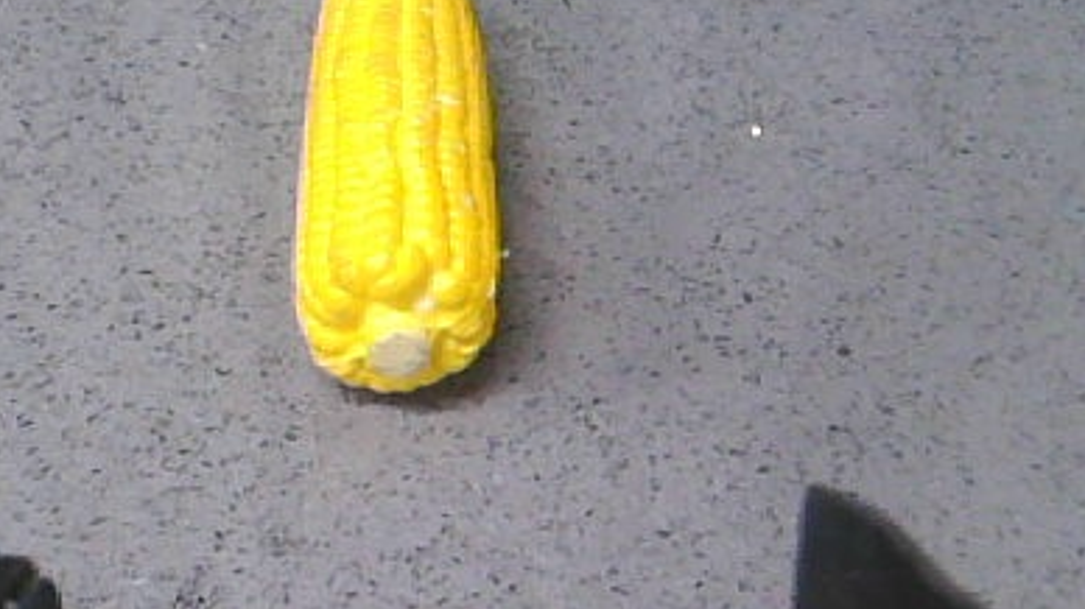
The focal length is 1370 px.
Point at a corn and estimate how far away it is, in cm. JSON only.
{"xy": [398, 216], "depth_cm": 29.9}
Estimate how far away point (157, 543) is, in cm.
30.0
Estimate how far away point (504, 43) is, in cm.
41.3
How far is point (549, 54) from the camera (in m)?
0.411
